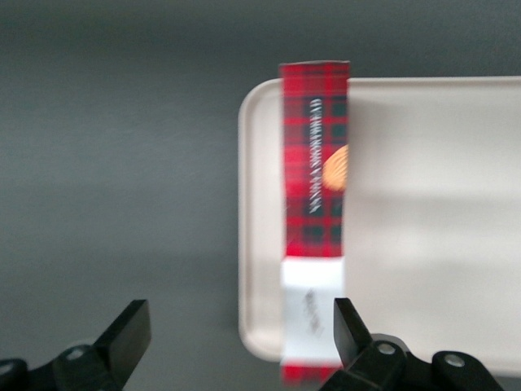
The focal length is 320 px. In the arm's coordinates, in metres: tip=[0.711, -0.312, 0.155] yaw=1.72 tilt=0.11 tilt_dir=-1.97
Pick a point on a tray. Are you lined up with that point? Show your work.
Tray: pixel (431, 204)
Spot straight below the gripper: (263, 236)
Gap right in the image ≈ 0.159 m
Gap up in the image ≈ 0.032 m
Image right, in the arm's axes = (cos(yaw), sin(yaw)) = (cos(1.72), sin(1.72)) = (-0.149, 0.989)
Image up, in the arm's axes = (-sin(yaw), cos(yaw)) = (-0.989, -0.149)
Move = gap right × image right + gap up × image up = 0.159 × (-0.149, 0.989) + 0.032 × (-0.989, -0.149) = (-0.055, 0.152) m
Target = tip + move = (0.711, -0.312) + (-0.055, 0.152) = (0.656, -0.160) m
Length of the move = √((-0.055)² + 0.152²) = 0.162 m
Lined up (within 0.02 m)? 0.162 ≥ 0.02, so no
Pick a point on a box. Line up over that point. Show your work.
Box: pixel (314, 178)
Spot straight below the gripper: (263, 236)
Gap right in the image ≈ 0.043 m
Gap up in the image ≈ 0.060 m
Image right, in the arm's axes = (cos(yaw), sin(yaw)) = (cos(1.72), sin(1.72)) = (-0.149, 0.989)
Image up, in the arm's axes = (-sin(yaw), cos(yaw)) = (-0.989, -0.149)
Move = gap right × image right + gap up × image up = 0.043 × (-0.149, 0.989) + 0.060 × (-0.989, -0.149) = (-0.066, 0.034) m
Target = tip + move = (0.711, -0.312) + (-0.066, 0.034) = (0.645, -0.278) m
Length of the move = √((-0.066)² + 0.034²) = 0.074 m
Lined up before the move (within 0.02 m)? 0.074 ≥ 0.02, so no
